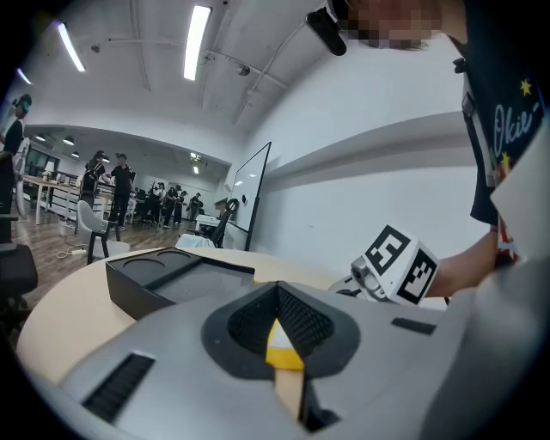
From the viewpoint of this photo, point (301, 116) is 3 ft away.
The camera sees point (229, 244) at a depth of 9 ft.
Measured from the camera, point (268, 150) is 4 ft away.
Looking through the camera, point (240, 143) is about 9 ft away.
Of point (284, 115) and the dark tray located at (171, 279), the one nearer the lens is the dark tray located at (171, 279).
In this image, the depth of point (239, 153) is roughly 9 ft.
The estimated depth of point (229, 158) from the camera is 9 ft.
In the real scene, the dark tray located at (171, 279) and point (301, 116) are separated by 5 ft, point to point.
